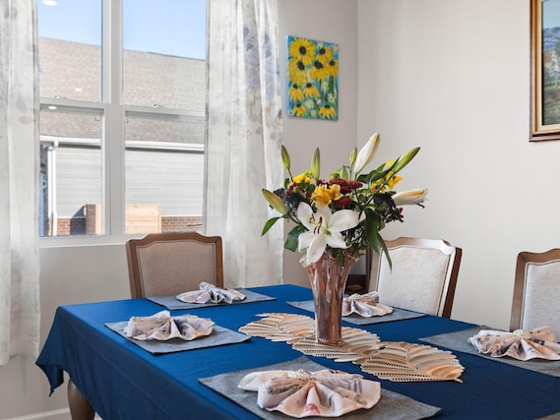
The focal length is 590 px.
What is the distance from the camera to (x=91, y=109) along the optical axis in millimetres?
2988

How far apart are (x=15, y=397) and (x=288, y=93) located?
86.7 inches

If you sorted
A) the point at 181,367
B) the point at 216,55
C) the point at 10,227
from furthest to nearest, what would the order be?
the point at 216,55
the point at 10,227
the point at 181,367

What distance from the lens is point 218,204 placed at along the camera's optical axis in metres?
3.19

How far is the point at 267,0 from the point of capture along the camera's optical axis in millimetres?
3349

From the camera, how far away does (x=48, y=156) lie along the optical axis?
9.49ft

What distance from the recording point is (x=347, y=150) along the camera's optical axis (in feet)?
12.5

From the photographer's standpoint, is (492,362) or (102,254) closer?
(492,362)

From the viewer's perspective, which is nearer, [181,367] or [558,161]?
[181,367]

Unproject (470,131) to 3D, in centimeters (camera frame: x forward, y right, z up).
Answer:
(309, 100, 41)

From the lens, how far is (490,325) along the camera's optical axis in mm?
2983

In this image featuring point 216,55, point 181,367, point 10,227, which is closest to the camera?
point 181,367

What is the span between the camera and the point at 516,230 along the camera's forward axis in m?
2.86

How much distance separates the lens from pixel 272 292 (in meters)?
2.40

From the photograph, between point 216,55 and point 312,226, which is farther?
point 216,55

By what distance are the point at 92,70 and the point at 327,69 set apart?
145cm

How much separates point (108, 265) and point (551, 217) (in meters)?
2.14

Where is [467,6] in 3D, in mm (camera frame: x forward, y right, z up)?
(3115, 996, 1079)

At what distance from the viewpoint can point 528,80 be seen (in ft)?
9.16

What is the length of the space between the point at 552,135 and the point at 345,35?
1.60 metres

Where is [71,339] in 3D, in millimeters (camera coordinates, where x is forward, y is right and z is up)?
(1909, -683, -425)

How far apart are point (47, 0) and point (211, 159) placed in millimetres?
1126

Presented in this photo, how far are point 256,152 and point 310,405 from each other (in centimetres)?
236
